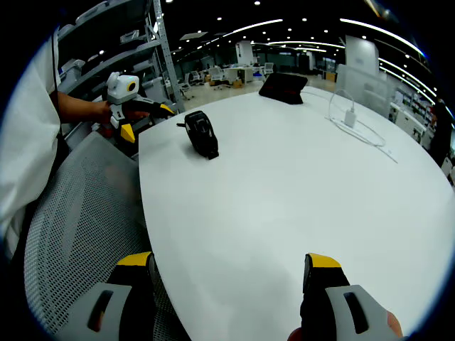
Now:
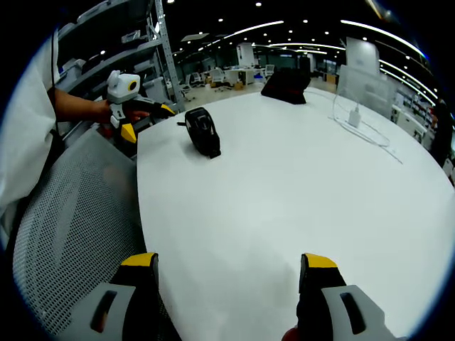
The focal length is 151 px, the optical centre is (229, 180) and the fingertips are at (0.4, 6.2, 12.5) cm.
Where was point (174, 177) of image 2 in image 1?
[175, 177]
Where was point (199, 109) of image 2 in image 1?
[198, 113]
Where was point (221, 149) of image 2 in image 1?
[219, 151]
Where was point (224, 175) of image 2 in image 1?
[223, 175]
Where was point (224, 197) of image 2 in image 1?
[222, 196]
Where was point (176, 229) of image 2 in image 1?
[178, 227]
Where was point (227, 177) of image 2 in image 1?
[225, 177]
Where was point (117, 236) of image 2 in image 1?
[122, 234]
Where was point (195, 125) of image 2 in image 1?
[194, 128]
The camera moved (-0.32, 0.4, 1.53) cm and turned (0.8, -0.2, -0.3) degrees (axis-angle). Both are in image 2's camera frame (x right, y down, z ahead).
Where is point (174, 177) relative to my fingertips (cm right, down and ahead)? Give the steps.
Match in image 1: (175, 177)
Lens distortion: small
Corrected for the turn = (175, 177) rotated by (-0.8, 0.2, 0.3) degrees = (176, 179)
Disparity in x = 176 - 174 = 2 px, too small to triangulate
Depth ≈ 25.0 cm
Right of the camera ≈ -9.6 cm
Down from the camera ≈ -0.5 cm
From the fingertips = (right, down, depth) - fingertips = (-9.6, -0.5, 25.0) - (0.4, 6.2, 12.5) = (-10.0, -6.7, 12.5) cm
Would closing now pinch that exact spot? no
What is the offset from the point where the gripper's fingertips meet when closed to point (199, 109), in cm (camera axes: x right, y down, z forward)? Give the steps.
Match in image 1: (198, 113)
Lens distortion: small
Corrected for the turn = (198, 113) rotated by (-0.8, 0.2, 0.3) degrees = (199, 115)
Disparity in y = 115 - 109 = 6 px, too small to triangulate
Depth ≈ 27.6 cm
Right of the camera ≈ -6.1 cm
Down from the camera ≈ -14.3 cm
From the fingertips = (right, down, depth) - fingertips = (-6.1, -14.3, 27.6) - (0.4, 6.2, 12.5) = (-6.5, -20.5, 15.1) cm
Would closing now pinch that exact spot? no
